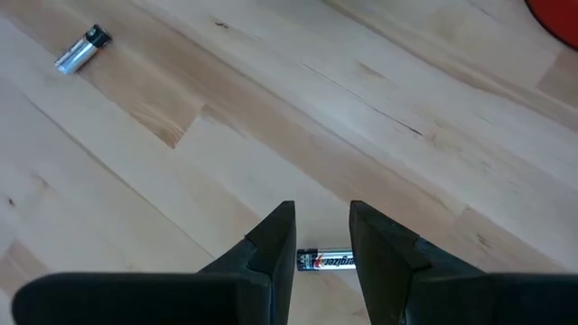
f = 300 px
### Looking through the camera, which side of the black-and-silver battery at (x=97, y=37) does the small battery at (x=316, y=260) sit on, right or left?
right

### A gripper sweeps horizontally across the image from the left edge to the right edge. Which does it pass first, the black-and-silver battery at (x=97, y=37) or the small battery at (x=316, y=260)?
the black-and-silver battery

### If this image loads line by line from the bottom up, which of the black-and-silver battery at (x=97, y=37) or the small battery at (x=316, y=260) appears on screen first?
the small battery

